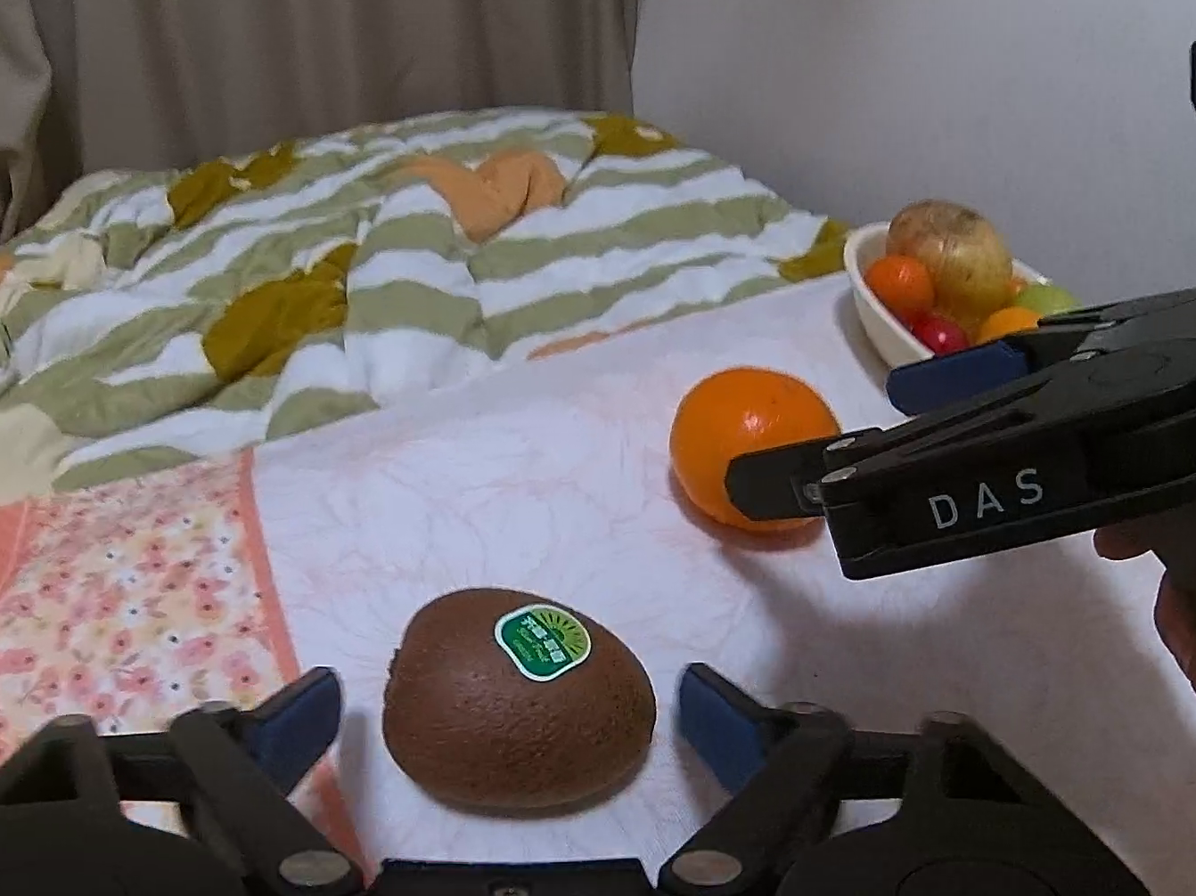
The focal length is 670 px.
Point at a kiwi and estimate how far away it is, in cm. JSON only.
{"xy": [513, 704], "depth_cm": 13.5}
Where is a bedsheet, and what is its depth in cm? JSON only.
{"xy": [528, 478], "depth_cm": 22.6}
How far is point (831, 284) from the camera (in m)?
0.327
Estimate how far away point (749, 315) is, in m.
0.308
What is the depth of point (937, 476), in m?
0.101
